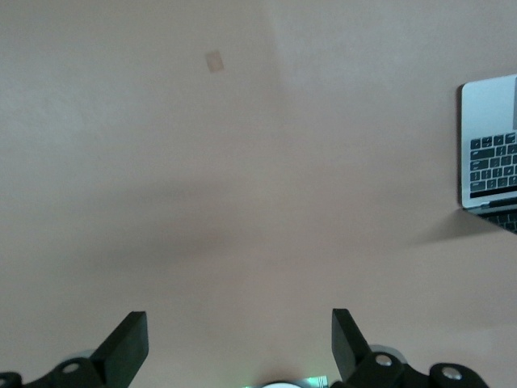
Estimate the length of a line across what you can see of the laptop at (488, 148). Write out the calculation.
Actual span ≈ 22.4 cm
Opposite edges: (488, 79), (488, 220)
Span in the image = 220 − 79 = 141 px
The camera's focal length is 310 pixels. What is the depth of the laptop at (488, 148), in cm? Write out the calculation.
Distance = focal length × actual span ÷ span in the image = 310 × 22.4 ÷ 141 = 49.2 cm
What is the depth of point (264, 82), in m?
0.495
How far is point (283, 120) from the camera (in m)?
0.510
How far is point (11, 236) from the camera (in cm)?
56.3
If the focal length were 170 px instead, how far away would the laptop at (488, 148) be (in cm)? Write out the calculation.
Distance = focal length × actual span ÷ span in the image = 170 × 22.4 ÷ 141 = 27.0 cm
